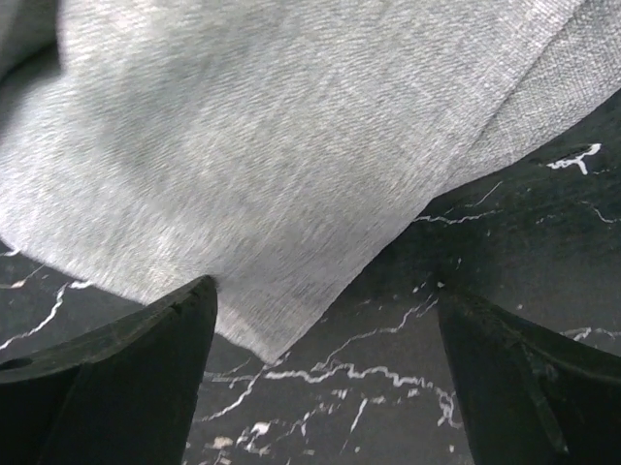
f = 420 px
Between the point at (x=451, y=66) and the point at (x=63, y=201), the one more in the foreground is the point at (x=451, y=66).
The scene depth at the point at (x=372, y=121) is 117 mm.
Relative to the camera, the napkin at (x=269, y=175) sits at a depth of 126 mm.
Seen from the camera, the point at (x=511, y=332) lies at a depth of 91 mm.
Looking at the point at (x=219, y=129) and the point at (x=512, y=409), the one further back is the point at (x=219, y=129).
